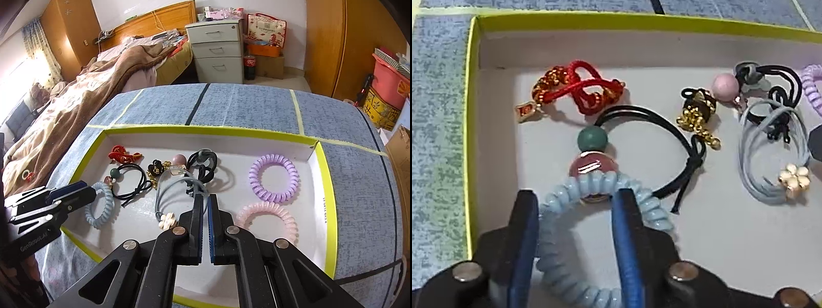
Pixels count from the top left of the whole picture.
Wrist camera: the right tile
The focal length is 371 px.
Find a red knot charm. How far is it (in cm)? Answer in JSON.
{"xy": [579, 88], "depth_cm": 15.6}
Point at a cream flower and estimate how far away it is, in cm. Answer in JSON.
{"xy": [796, 181], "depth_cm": 15.2}
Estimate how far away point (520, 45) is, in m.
0.176
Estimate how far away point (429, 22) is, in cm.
19.6
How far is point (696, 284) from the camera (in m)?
0.071
